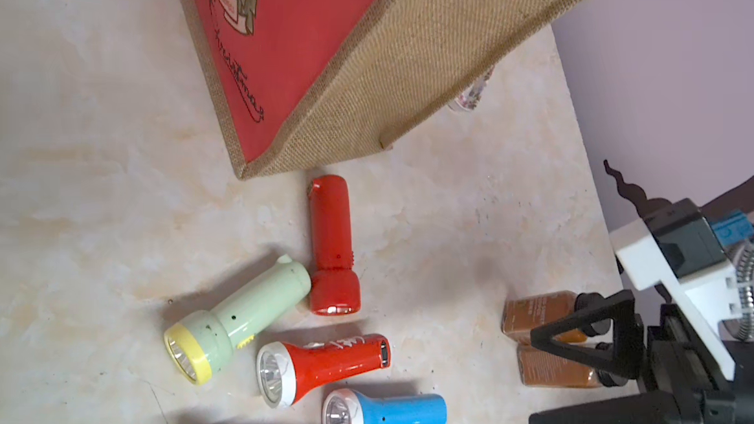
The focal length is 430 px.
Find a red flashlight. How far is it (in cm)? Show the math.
Position in the image: (336, 283)
Opposite edges: (334, 175), (335, 314)
Apparent size = √((335 − 334)² + (314 − 175)²) = 139 px
True size ≈ 12.2 cm
Distance from the camera = focal length × true size / apparent size = 430 × 12.2 / 139 = 37.7 cm
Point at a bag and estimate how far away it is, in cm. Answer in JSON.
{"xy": [344, 24], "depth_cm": 24.8}
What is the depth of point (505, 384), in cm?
51.0
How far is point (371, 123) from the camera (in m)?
0.444
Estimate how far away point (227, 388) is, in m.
0.350
